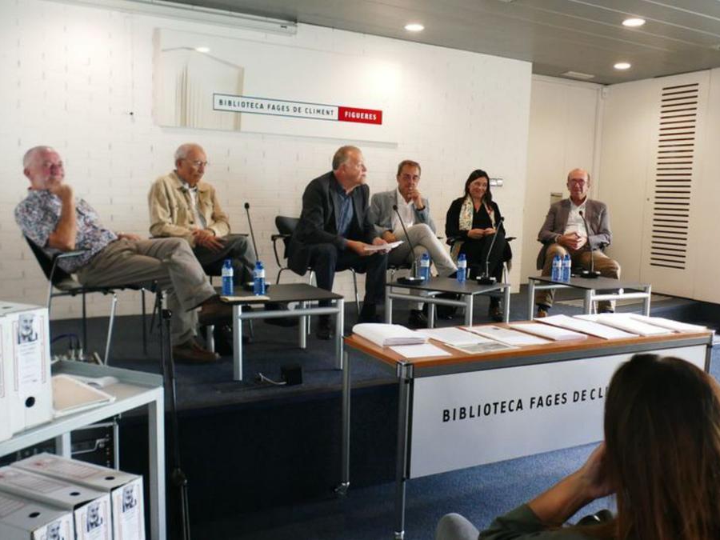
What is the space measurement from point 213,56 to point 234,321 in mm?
2556

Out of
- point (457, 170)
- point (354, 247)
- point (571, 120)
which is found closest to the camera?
point (354, 247)

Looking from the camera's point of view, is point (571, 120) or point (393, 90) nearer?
point (393, 90)

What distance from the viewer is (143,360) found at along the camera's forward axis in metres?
3.33

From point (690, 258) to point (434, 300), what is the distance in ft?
12.4

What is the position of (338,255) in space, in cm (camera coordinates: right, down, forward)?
(-13, -9, 405)

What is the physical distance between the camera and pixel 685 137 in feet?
20.1

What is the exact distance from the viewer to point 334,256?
12.8 feet

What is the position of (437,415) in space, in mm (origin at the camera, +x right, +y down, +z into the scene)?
(272, 511, 2197)

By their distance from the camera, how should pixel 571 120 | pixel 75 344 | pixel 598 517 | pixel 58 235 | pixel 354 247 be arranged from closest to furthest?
pixel 598 517
pixel 75 344
pixel 58 235
pixel 354 247
pixel 571 120

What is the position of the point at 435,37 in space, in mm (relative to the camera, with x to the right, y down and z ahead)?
(636, -1953, 5250)

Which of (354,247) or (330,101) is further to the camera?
(330,101)

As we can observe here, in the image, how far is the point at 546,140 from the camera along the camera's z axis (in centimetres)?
684

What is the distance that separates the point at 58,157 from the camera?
3.16m

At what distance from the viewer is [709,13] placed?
4.21m

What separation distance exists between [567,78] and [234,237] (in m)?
4.55

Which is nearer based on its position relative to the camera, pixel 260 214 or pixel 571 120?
pixel 260 214

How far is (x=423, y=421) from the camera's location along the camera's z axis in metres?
2.17

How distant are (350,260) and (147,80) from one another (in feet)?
6.43

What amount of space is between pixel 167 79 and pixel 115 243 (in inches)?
69.2

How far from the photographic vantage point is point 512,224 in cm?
610

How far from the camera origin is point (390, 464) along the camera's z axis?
2.86 metres

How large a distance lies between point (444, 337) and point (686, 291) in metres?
4.68
